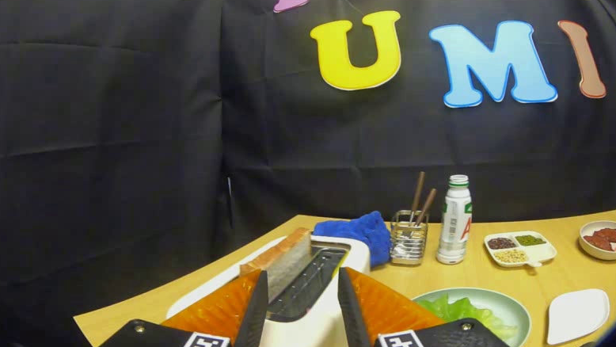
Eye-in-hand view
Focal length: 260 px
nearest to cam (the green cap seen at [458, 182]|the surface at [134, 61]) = the green cap seen at [458, 182]
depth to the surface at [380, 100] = 74 cm
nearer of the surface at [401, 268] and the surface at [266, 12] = the surface at [401, 268]
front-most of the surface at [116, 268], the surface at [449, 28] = the surface at [449, 28]
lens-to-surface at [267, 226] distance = 103 cm
